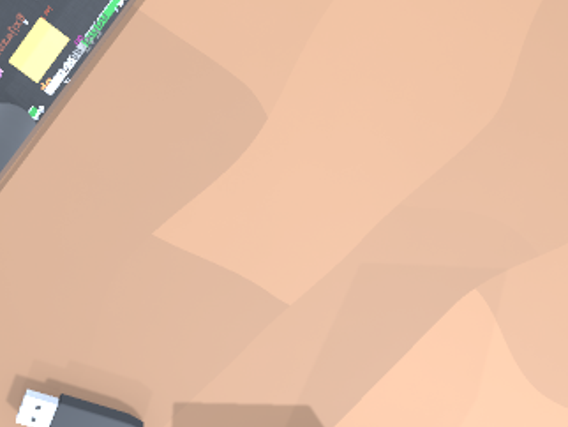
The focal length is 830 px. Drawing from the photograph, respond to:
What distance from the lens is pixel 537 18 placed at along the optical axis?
10.68 inches

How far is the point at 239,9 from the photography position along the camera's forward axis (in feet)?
0.834

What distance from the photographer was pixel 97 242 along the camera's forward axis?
27.3 centimetres

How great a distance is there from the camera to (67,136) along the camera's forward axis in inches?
10.18

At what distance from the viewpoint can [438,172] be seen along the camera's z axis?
0.933ft

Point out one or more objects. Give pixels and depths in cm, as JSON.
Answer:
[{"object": "plug", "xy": [82, 424], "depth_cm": 28.8}]
